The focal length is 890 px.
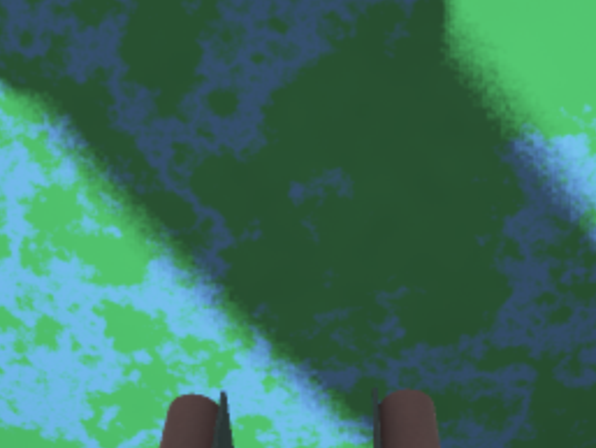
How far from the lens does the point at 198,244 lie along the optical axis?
302mm

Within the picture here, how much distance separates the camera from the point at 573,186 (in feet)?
0.938

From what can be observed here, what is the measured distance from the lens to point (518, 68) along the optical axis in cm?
26.6

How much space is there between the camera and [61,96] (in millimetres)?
276
